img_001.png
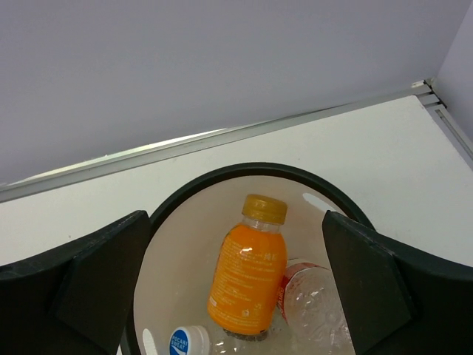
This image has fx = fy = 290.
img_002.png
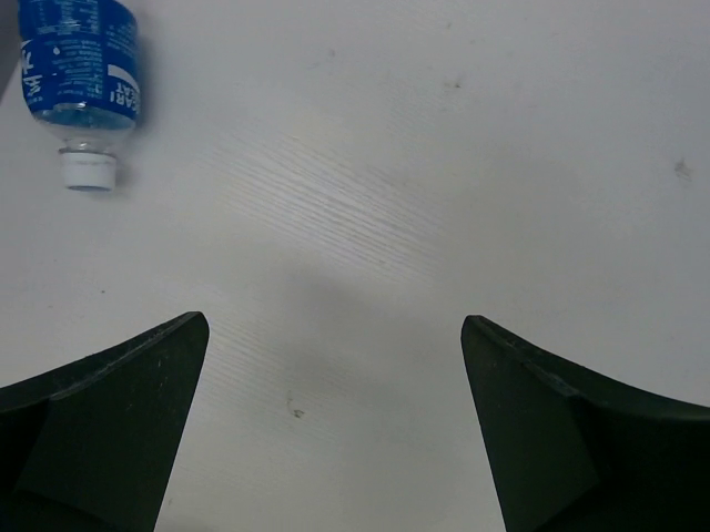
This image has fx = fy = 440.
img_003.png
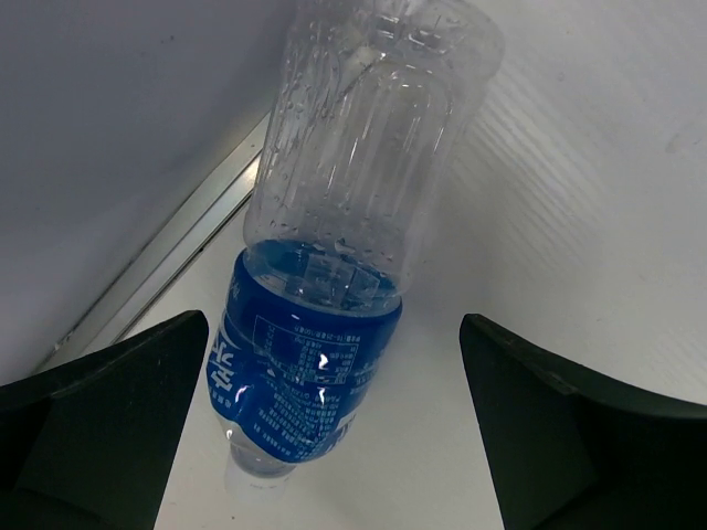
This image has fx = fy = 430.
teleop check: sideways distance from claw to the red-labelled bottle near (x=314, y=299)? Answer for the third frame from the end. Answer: Right: 6.2 cm.
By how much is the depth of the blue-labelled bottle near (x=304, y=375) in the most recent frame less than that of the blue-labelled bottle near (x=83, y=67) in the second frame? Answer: 10.3 cm.
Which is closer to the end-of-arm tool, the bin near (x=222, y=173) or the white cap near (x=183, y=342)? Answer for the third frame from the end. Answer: The bin.
